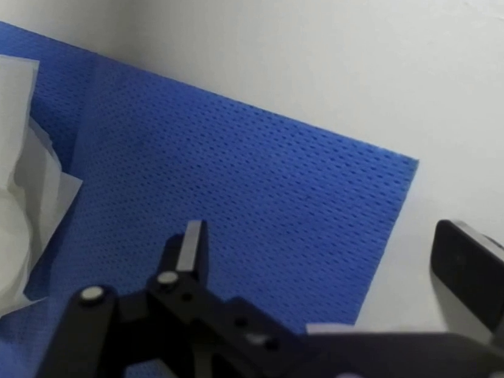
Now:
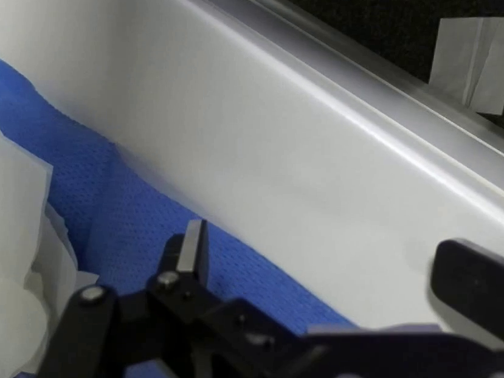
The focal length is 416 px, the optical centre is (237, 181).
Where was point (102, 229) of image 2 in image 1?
[86, 134]
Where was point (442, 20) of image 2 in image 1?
hidden
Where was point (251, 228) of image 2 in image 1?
[227, 72]
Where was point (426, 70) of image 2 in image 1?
hidden
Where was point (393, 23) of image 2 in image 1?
hidden
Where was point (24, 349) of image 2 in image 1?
[5, 280]
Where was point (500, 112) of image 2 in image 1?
hidden
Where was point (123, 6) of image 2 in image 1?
out of view
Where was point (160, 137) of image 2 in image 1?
[139, 27]
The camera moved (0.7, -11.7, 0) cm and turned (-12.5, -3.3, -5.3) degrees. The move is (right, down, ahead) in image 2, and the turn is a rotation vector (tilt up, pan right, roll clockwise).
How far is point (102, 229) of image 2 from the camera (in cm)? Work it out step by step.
Same point in image 1: (86, 134)
Lens distortion: small
With the camera's turn undone = (86, 134) rotated by (12.5, 3.3, 5.3) degrees = (115, 27)
Shift in y = 27 - 229 = -202 px
Pixels from centre = 27 - 181 = -154 px
Depth = (focal length * move down - pixels from centre * move ahead) / shift = (416 * (-11.7) - (-154) * 0) / (-202) = (-4867.2 - 0) / (-202) = -4867.2 / (-202) = 24.1 cm
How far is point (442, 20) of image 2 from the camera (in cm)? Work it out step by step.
Same point in image 1: hidden, so can't triangulate
Depth by eye ≈ 92.6 cm
